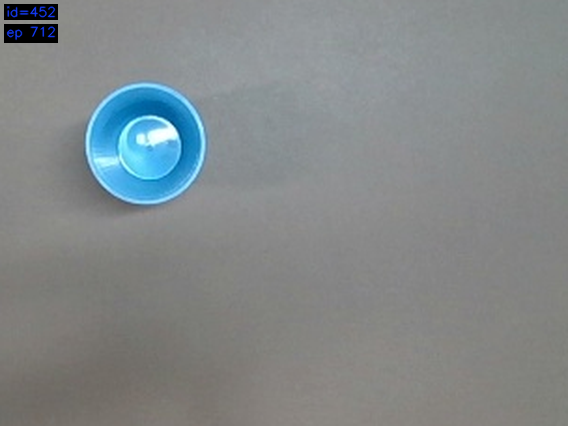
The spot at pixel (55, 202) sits 0.594 m from the camera.
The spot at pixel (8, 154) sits 0.586 m from the camera.
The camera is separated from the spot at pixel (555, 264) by 0.657 m.
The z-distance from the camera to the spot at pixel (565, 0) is 0.640 m.
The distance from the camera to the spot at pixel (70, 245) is 0.598 m.
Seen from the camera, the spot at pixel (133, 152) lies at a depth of 0.570 m.
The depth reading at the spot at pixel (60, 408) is 0.607 m.
